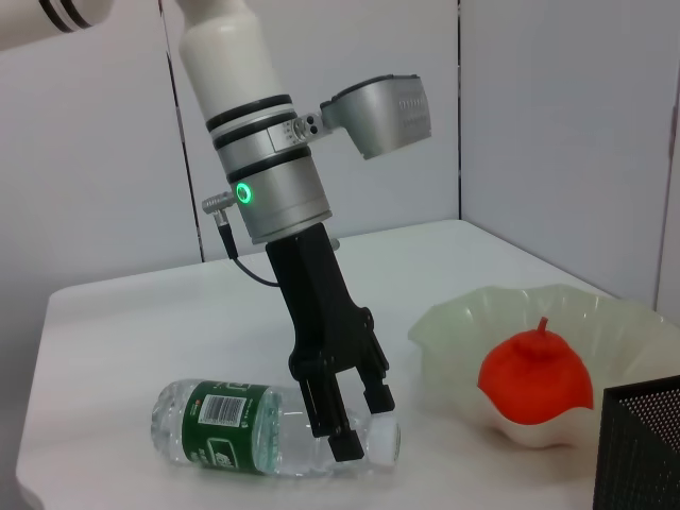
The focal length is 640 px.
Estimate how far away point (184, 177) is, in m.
0.86
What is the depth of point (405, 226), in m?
0.99
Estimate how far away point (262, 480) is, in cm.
46.5
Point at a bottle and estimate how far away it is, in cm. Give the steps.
Pixel: (272, 429)
Opposite edges: (152, 420), (400, 442)
Size in the image = √((400 - 152)² + (442 - 420)²) = 249 px
Actual size ≈ 18.2 cm
Depth = focal length · actual size / size in the image = 640 · 18.2 / 249 = 46.8 cm
